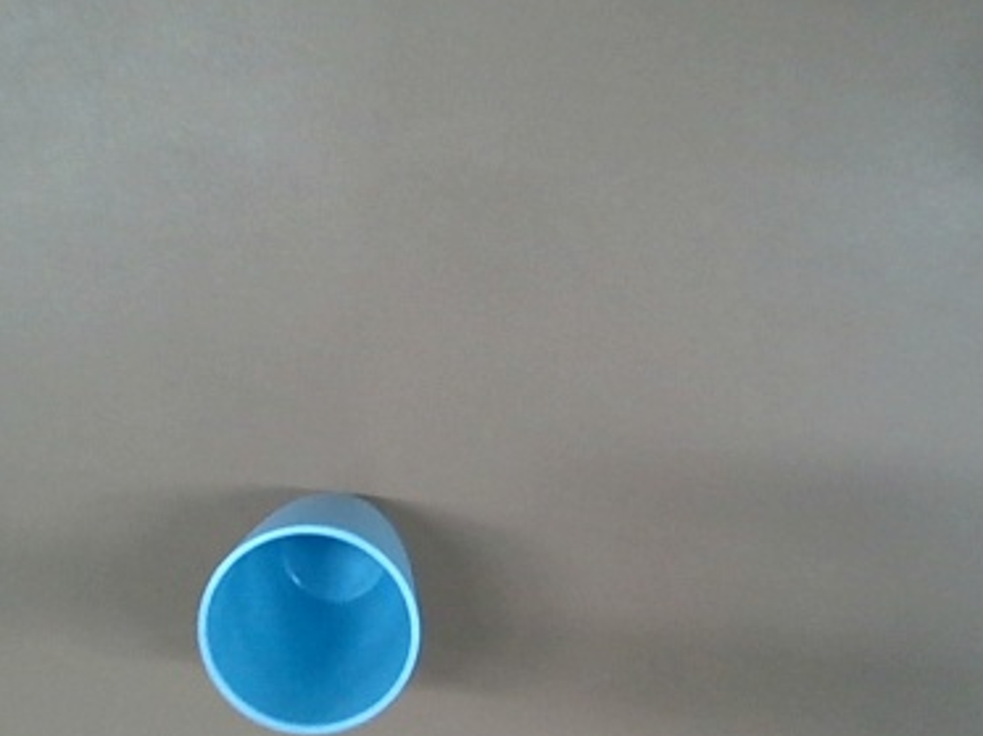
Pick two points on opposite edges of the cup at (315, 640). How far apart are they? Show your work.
Actual size ≈ 8.3 cm
Opposite edges: (274, 516), (345, 729)
Size in the image = √((345 - 274)² + (729 - 516)²) = 225 px
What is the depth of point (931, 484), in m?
0.458
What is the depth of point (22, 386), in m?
0.448
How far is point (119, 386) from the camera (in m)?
0.449
